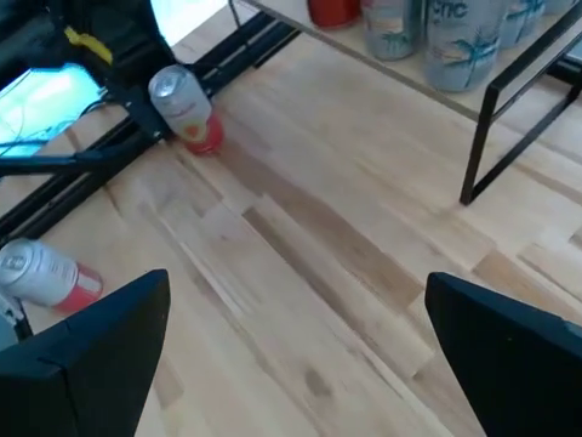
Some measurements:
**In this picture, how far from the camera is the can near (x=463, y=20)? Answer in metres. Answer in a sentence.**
The depth of the can near (x=463, y=20) is 0.282m.

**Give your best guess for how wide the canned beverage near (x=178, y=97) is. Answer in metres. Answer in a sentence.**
For the canned beverage near (x=178, y=97), the width is 0.062m.

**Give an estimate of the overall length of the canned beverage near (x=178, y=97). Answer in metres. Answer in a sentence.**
The maximum extent of the canned beverage near (x=178, y=97) is roughly 0.136m.

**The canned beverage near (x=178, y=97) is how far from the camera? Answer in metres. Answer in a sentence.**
The distance from the camera to the canned beverage near (x=178, y=97) is 0.499m.

